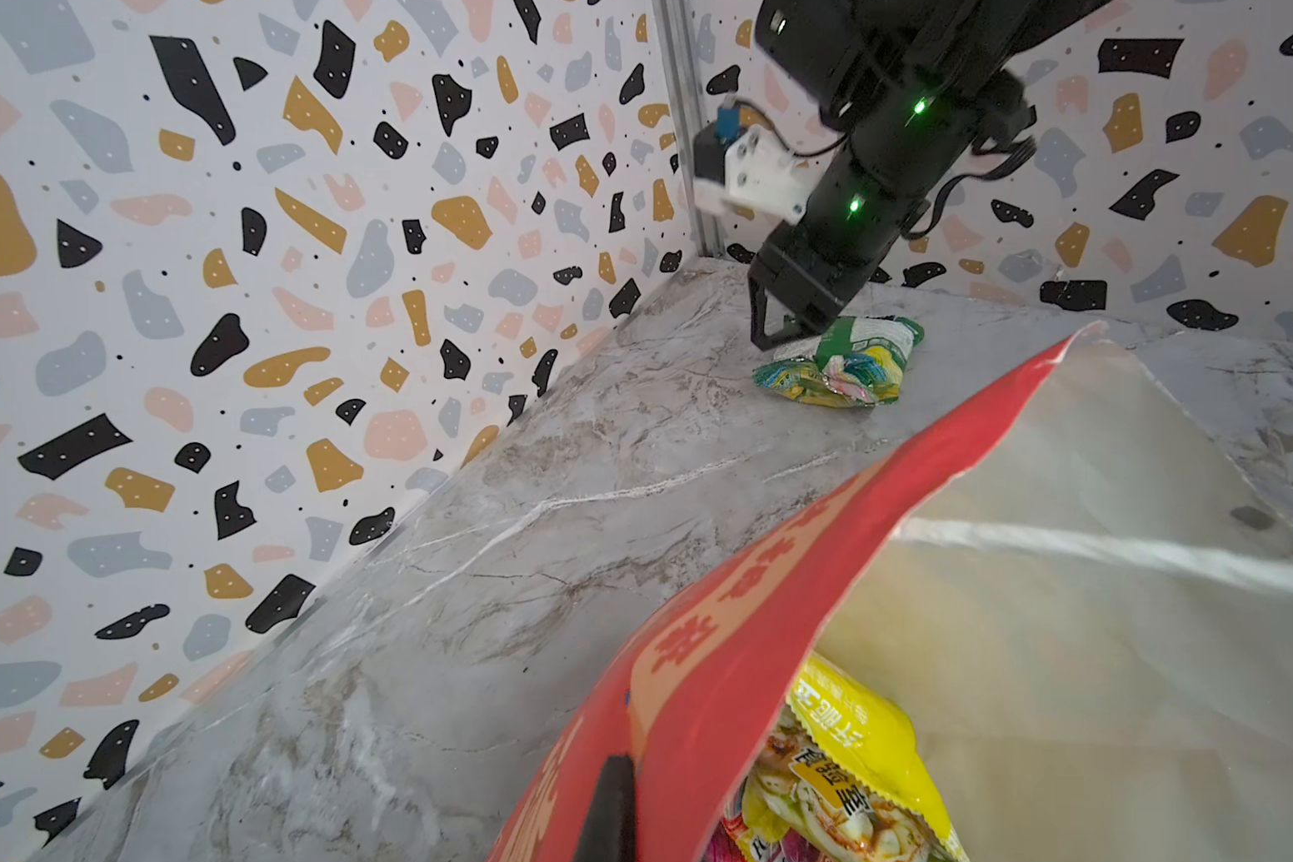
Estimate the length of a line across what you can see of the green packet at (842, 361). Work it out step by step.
Actual size ~ 11.7 cm
Opposite edges: (772, 361), (907, 361)
Size in the image = 907 - 772 = 135 px
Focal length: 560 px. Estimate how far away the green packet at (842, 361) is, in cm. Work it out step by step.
Depth = focal length * actual size / size in the image = 560 * 11.7 / 135 = 48.5 cm
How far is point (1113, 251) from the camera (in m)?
0.52
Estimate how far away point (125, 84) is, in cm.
35.0
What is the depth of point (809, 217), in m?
0.35
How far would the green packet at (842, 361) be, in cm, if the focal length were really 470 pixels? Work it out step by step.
Depth = focal length * actual size / size in the image = 470 * 11.7 / 135 = 40.7 cm
